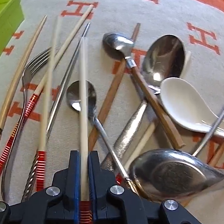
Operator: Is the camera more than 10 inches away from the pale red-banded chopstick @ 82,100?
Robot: Nope.
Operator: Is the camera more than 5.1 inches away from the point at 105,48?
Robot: Yep.
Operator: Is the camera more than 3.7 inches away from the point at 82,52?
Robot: Yep.
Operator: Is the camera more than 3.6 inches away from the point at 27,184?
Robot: Yep.
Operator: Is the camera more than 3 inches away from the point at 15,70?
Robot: Yep.
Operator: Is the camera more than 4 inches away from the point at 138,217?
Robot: Nope.
